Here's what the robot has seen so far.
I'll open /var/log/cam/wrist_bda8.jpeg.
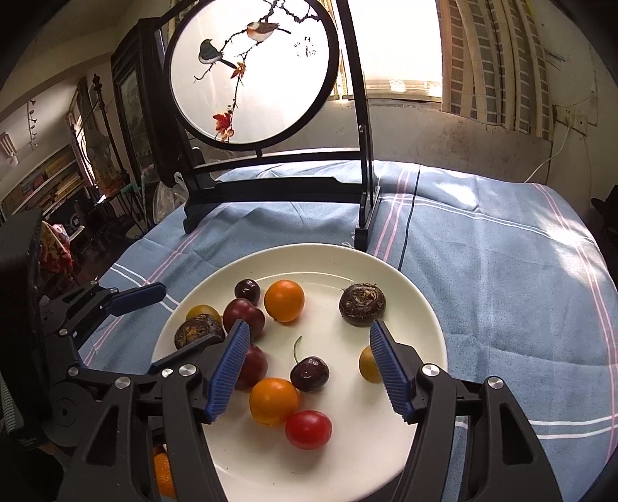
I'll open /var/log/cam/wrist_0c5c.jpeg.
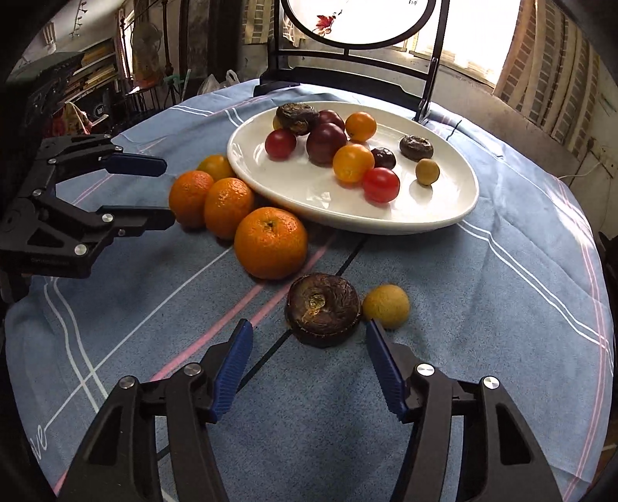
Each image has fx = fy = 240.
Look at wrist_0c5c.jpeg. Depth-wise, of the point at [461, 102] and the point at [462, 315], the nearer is the point at [462, 315].
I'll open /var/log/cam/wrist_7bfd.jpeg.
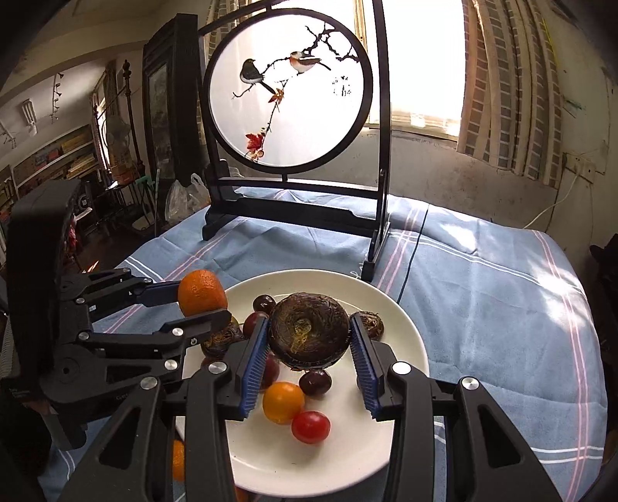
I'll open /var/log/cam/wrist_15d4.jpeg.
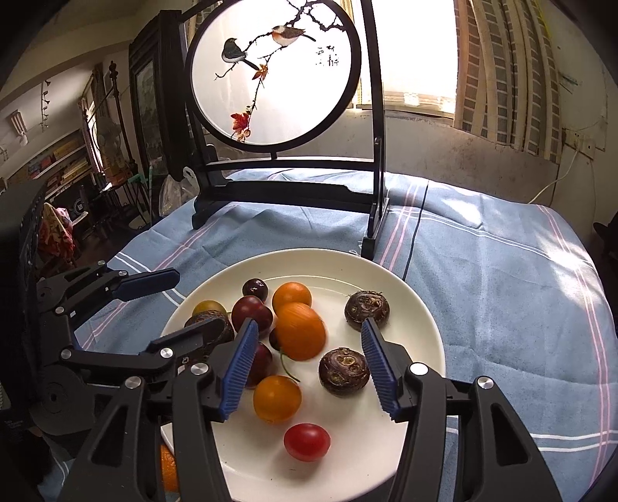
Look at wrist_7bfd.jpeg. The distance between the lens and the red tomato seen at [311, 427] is 15 centimetres.
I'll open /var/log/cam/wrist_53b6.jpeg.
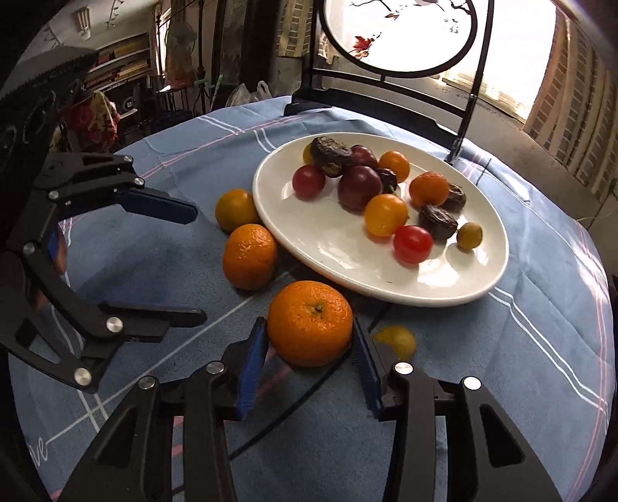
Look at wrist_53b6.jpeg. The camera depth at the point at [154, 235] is 19 centimetres.
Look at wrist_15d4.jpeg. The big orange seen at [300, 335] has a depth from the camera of 18 centimetres.
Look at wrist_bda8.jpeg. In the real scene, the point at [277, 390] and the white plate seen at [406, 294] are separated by 13 centimetres, point to point.
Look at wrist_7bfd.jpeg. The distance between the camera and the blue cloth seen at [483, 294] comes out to 29 centimetres.
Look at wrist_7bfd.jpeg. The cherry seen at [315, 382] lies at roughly 19 centimetres from the camera.
